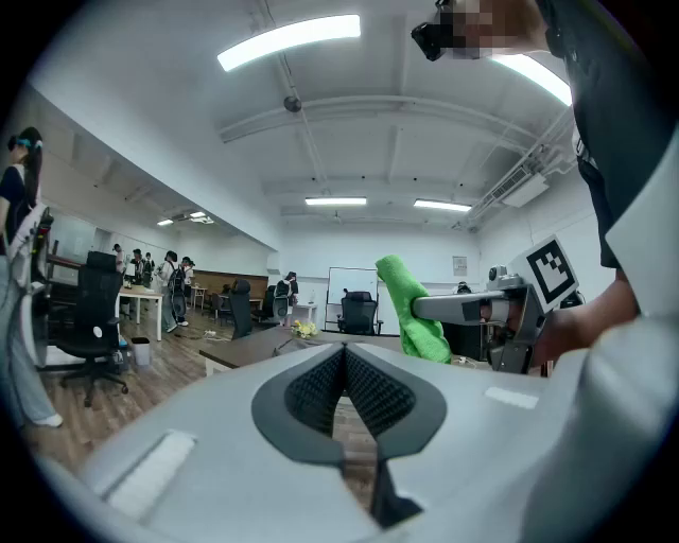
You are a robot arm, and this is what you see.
Which sits further from the lens, the spot at (300, 175) or the spot at (440, 203)? Format: JSON
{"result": "spot at (300, 175)"}
how far is it the spot at (440, 203) to the spot at (477, 270)
Report lengths in centimeters. Format: JSON
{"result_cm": 259}
From where this photo was taken, how far away is the spot at (201, 215) in centimeters? Format: JSON
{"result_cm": 340}
What's the straight distance from the spot at (357, 164) over to the spot at (201, 215) in centimeters? Format: JSON
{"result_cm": 419}
i need the depth for the spot at (357, 164)
Report lengths in centimeters. Format: JSON
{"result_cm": 266}
Distance of the spot at (477, 270) from camera < 200 cm? Format: JSON
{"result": false}
